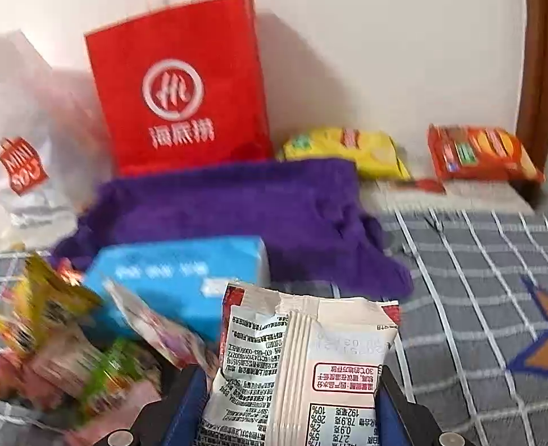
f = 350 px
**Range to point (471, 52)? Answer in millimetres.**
It's 478 mm away.

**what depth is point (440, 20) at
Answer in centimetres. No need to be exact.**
Point (440, 20) sits about 46 cm away.

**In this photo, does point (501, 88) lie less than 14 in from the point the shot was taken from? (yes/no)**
No.

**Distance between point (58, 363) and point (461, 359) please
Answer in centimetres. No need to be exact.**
Best guess: 30 cm.

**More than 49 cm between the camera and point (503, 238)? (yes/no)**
No.

